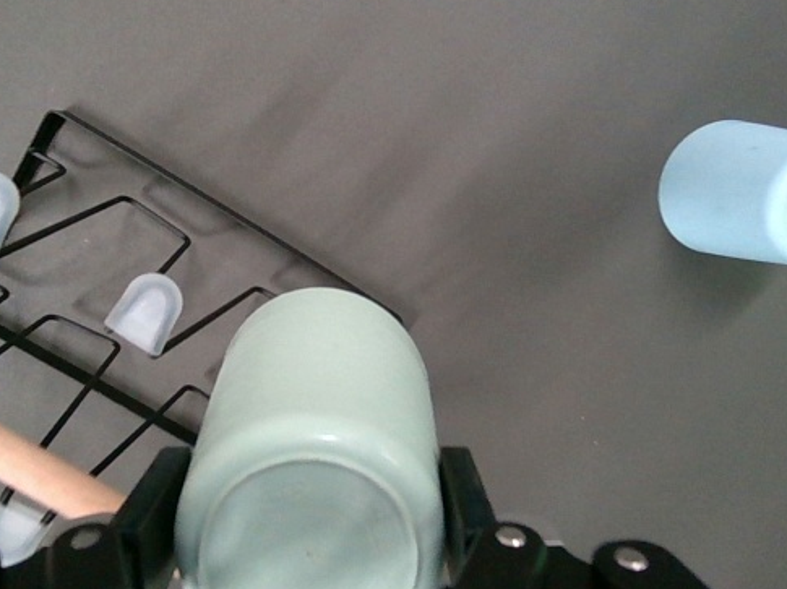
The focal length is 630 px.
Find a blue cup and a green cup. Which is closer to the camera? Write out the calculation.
Blue cup: at (763, 190), depth ≈ 28.3 cm
Green cup: at (315, 479), depth ≈ 12.4 cm
Comparison: 12.4 < 28.3
Answer: green cup
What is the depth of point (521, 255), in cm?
36.4
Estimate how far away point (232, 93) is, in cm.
34.1
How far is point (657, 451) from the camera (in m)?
0.392
